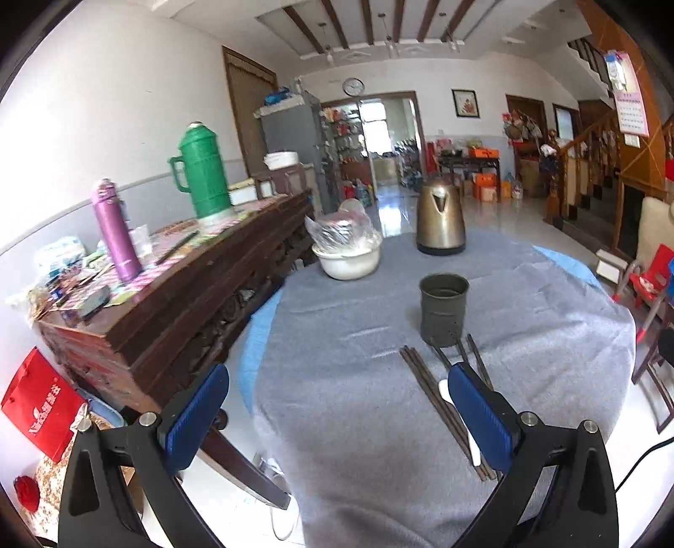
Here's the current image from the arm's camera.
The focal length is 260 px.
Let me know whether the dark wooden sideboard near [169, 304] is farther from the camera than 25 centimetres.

Yep.

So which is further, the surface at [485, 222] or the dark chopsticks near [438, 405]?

The surface at [485, 222].

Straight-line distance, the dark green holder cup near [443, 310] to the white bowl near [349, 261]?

Close to 33.0 centimetres.

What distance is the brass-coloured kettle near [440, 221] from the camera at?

Approximately 70.7 centimetres.

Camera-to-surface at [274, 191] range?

Looks like 172.9 centimetres.

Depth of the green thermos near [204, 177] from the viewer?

The green thermos near [204, 177] sits about 65.2 centimetres away.

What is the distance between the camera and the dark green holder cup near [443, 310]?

39.3 centimetres, roughly.

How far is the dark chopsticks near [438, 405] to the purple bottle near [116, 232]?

That's roughly 61.4 centimetres.

